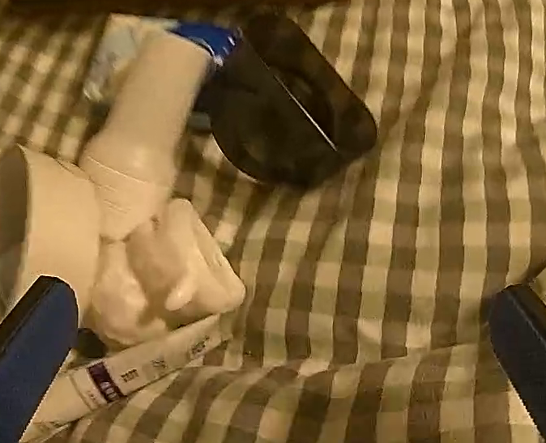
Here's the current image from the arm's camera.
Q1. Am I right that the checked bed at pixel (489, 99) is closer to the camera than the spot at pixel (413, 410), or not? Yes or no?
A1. no

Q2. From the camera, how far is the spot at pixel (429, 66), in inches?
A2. 8.7in

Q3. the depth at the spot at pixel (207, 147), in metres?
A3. 0.223m

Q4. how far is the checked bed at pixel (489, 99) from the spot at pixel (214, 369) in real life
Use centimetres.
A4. 16.3cm

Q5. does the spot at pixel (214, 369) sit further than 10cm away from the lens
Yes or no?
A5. yes

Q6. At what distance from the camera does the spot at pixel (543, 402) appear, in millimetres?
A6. 81mm

